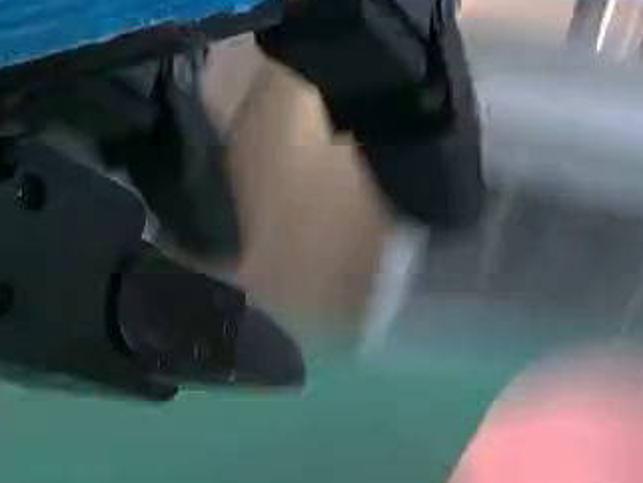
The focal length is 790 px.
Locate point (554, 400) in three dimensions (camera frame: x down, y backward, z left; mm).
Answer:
(74, -368, -109)

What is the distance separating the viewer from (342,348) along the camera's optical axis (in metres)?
0.510

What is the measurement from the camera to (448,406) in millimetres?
476

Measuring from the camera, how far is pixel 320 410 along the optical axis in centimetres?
46.0

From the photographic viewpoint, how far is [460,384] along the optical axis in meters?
0.494

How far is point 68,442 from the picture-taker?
0.417 meters

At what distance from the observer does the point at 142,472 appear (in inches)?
16.02

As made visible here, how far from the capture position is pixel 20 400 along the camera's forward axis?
43.7 centimetres

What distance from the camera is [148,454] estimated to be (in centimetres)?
41.8

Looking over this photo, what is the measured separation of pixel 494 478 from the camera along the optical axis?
32.2 centimetres
